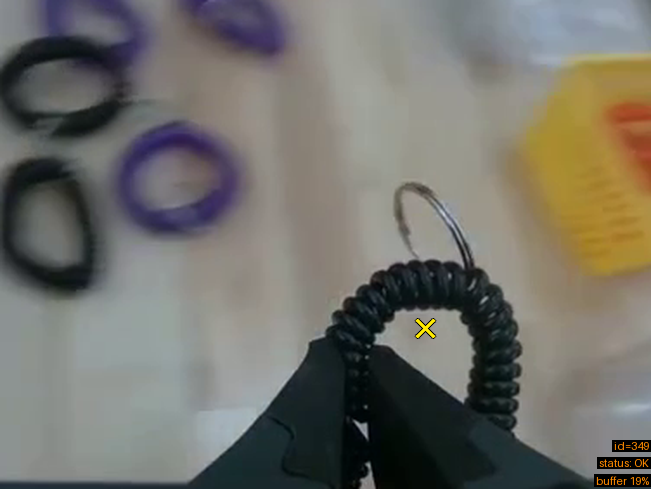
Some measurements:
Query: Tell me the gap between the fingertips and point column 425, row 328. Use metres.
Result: 0.151 metres
